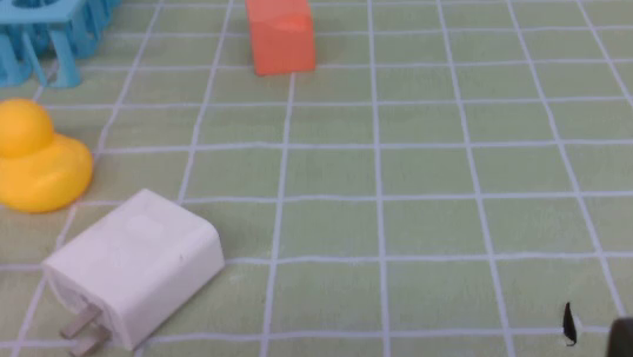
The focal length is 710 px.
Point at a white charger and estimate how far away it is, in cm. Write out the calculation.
Location: (134, 268)
Edge pixels: (94, 224), (165, 320)
Apparent span = sqrt((165 - 94)**2 + (320 - 224)**2) = 119 px
Actual span ~ 5.0 cm
Distance = focal length * actual span / apparent span = 710 * 5.0 / 119 = 29.8 cm
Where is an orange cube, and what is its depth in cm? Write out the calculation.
Location: (280, 24)
Edge pixels: (251, 35), (312, 29)
Apparent span = sqrt((312 - 251)**2 + (35 - 29)**2) = 61 px
Actual span ~ 3.6 cm
Distance = focal length * actual span / apparent span = 710 * 3.6 / 61 = 41.9 cm
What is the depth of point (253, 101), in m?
0.416
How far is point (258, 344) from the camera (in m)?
0.285
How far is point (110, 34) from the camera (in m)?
0.473
